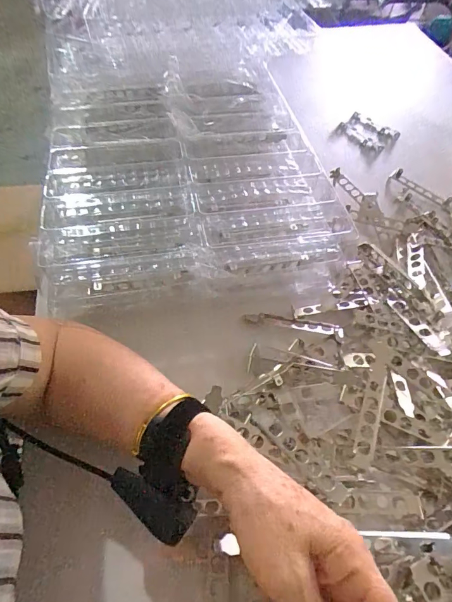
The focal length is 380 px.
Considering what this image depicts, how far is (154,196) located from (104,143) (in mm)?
118

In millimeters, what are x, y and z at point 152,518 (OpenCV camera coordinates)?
(-58, 173, 302)

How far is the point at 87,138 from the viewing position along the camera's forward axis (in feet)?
1.71

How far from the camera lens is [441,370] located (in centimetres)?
43.6

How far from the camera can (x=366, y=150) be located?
71.9 cm

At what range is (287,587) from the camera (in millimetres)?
216

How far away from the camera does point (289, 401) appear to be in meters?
0.40

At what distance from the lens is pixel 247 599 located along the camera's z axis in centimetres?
31.3

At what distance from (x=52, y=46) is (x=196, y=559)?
0.95 m

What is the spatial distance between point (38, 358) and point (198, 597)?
9.44 inches

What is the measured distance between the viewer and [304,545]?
225mm

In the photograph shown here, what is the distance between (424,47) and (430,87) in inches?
6.62

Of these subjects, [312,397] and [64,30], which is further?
[64,30]

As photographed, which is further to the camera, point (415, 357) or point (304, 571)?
point (415, 357)

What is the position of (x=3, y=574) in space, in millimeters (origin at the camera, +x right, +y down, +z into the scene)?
(-142, 174, 243)

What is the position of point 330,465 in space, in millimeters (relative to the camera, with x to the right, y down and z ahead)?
(102, 161, 372)

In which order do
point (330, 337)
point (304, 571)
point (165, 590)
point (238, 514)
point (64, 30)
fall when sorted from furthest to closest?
point (64, 30) → point (330, 337) → point (165, 590) → point (238, 514) → point (304, 571)

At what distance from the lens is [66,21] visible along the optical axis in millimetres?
769

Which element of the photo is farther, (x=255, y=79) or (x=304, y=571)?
(x=255, y=79)

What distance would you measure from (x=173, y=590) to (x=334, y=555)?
171 millimetres

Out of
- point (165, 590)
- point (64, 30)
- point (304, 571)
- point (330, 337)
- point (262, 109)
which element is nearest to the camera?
point (304, 571)

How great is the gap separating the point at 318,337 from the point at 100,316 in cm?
25.7

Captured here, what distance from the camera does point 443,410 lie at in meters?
0.41
